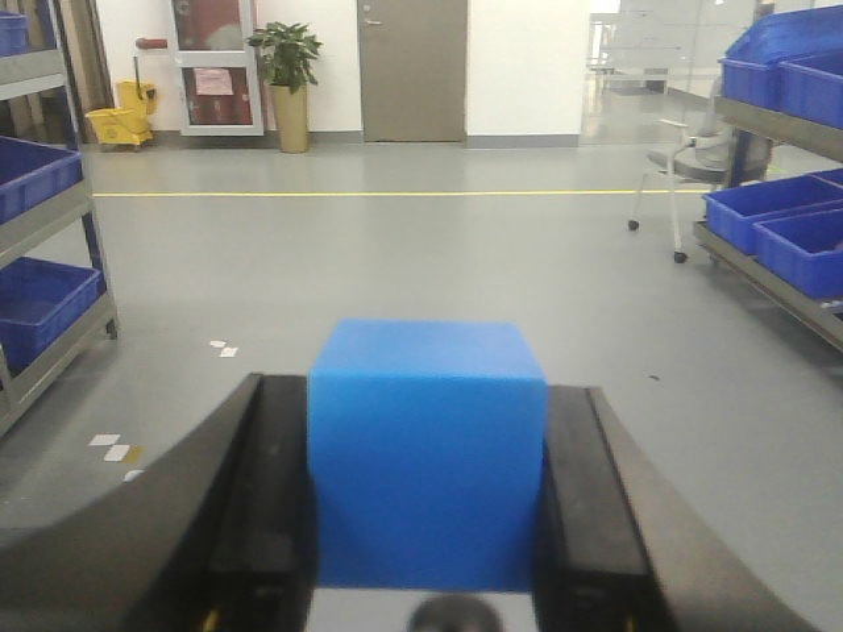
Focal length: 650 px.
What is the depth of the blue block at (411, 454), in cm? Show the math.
Actual size: about 3.4 cm
Opposite edges: (308, 452), (541, 458)
Apparent size = sqrt((541 - 308)^2 + (458 - 452)^2) = 233 px
Depth = focal length * actual size / apparent size = 650 * 3.4 / 233 = 9.5 cm
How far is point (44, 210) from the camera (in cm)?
191.1
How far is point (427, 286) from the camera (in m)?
2.68
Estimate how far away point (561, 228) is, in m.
3.31
